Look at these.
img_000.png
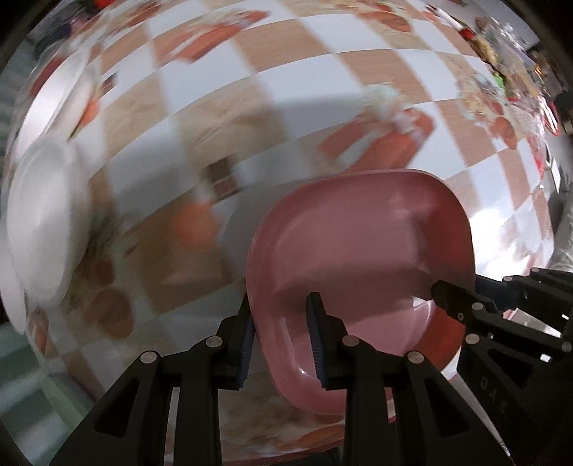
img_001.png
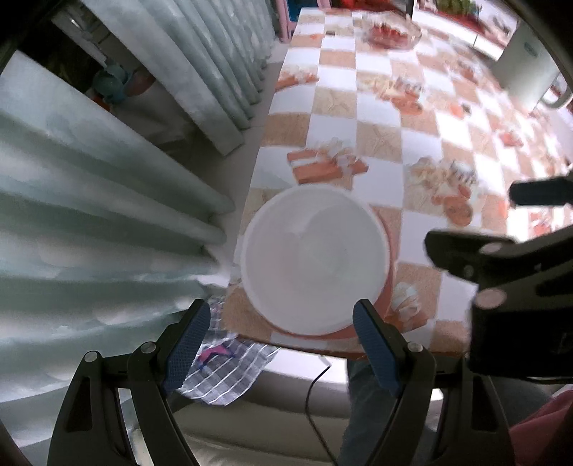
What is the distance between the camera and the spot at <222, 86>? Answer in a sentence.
The spot at <222, 86> is at a depth of 64.1 centimetres.
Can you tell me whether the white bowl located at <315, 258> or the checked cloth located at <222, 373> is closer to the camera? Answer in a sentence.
When the white bowl located at <315, 258> and the checked cloth located at <222, 373> are compared by distance to the camera, the closer is the white bowl.
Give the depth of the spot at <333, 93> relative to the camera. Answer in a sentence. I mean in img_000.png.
The spot at <333, 93> lies at roughly 12.0 centimetres from the camera.
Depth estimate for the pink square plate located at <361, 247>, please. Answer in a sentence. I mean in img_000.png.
Seen from the camera, the pink square plate located at <361, 247> lies at a depth of 13.2 centimetres.
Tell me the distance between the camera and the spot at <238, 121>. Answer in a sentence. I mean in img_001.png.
As far as I can tell, the spot at <238, 121> is 85.4 centimetres from the camera.
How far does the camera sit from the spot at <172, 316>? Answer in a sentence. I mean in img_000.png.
The z-distance from the camera to the spot at <172, 316> is 13.2 centimetres.
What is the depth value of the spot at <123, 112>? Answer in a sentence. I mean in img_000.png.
The depth of the spot at <123, 112> is 12.1 centimetres.
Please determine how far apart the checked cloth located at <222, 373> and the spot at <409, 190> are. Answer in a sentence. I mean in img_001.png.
Taking depth into account, the checked cloth located at <222, 373> and the spot at <409, 190> are 70.9 centimetres apart.
